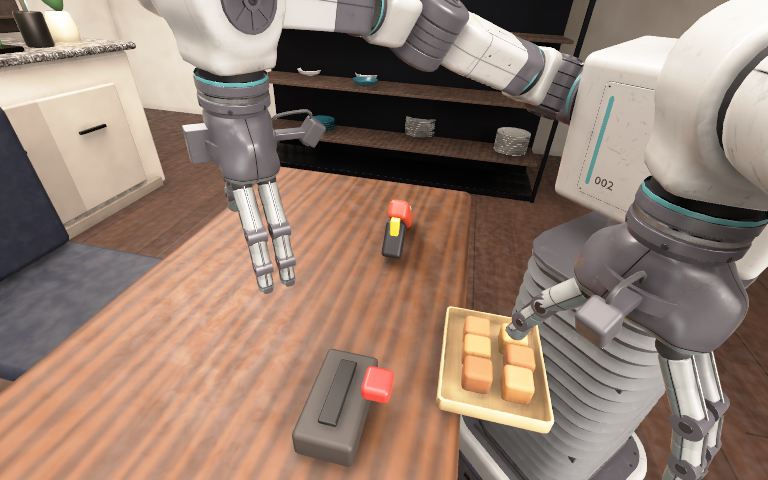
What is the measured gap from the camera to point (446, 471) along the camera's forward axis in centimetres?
52.4

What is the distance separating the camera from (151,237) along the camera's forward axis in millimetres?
2294

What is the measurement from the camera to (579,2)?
10.305 feet

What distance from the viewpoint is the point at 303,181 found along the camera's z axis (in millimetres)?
1292

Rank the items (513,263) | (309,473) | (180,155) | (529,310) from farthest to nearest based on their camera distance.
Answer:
(180,155)
(513,263)
(309,473)
(529,310)

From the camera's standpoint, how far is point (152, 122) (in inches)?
163.94

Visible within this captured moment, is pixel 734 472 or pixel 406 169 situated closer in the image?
pixel 734 472

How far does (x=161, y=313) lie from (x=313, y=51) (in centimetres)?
292.8

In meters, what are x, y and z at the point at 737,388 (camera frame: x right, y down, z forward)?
(1.515, 0.636, 1.568)

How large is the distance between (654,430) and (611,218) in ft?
3.94

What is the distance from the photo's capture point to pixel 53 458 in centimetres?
51.3

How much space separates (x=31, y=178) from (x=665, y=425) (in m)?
2.43

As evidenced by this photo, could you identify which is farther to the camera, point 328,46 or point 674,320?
point 328,46

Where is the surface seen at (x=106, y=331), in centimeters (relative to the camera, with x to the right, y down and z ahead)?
(-53.3, 17.6, 70.3)

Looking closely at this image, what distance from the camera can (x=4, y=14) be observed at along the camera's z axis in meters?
2.78

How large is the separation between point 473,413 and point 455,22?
0.59 metres

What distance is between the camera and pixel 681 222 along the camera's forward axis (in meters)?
0.19

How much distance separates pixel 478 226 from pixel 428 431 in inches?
84.31

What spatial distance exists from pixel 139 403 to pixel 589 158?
0.88 metres

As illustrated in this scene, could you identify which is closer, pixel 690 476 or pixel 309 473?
pixel 690 476

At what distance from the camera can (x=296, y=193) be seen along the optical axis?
47.79 inches

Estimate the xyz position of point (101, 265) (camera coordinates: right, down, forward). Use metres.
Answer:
(-0.975, 0.088, 1.264)

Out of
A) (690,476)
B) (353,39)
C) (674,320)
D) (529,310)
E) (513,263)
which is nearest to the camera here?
(674,320)
